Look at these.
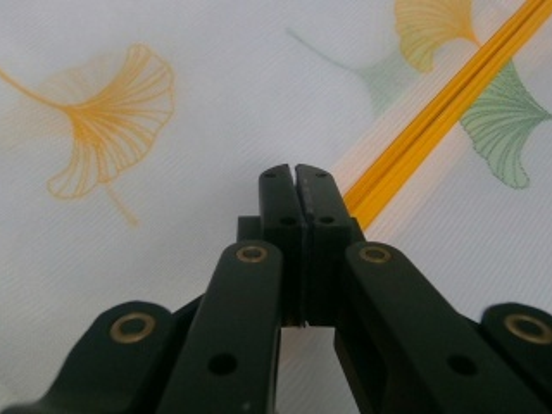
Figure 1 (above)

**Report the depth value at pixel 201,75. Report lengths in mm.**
The depth is 124 millimeters.

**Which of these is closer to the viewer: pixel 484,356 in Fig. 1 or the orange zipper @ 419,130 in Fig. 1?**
Pixel 484,356 in Fig. 1 sits closer.

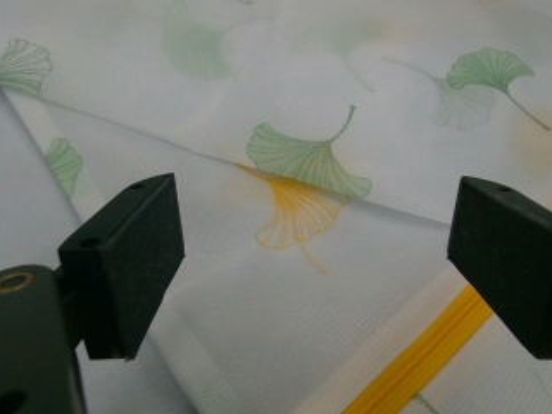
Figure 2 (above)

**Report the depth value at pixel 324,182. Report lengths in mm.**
Close to 159 millimeters.

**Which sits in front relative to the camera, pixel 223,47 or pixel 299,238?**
It looks like pixel 299,238 is nearer.

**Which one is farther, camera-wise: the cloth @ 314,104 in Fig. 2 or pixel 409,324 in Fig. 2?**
The cloth @ 314,104 in Fig. 2 is more distant.

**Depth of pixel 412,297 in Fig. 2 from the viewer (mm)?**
That's 134 millimeters.

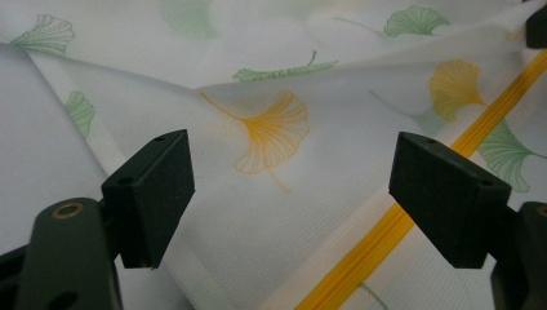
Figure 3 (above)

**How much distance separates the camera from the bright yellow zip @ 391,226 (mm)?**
Roughly 128 millimeters from the viewpoint.

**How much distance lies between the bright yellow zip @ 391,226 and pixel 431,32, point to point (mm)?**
Roughly 151 millimeters.

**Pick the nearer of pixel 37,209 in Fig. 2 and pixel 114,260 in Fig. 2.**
Pixel 114,260 in Fig. 2.

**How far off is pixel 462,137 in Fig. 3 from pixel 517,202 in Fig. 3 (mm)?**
About 41 millimeters, straight-line.

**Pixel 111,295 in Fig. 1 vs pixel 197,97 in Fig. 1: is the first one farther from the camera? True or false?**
false

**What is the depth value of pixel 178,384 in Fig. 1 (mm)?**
48 millimeters, roughly.

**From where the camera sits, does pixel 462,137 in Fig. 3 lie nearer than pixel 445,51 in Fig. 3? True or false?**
true

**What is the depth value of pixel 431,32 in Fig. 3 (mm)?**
Estimated at 198 millimeters.

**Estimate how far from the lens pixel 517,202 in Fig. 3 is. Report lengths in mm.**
138 millimeters, roughly.

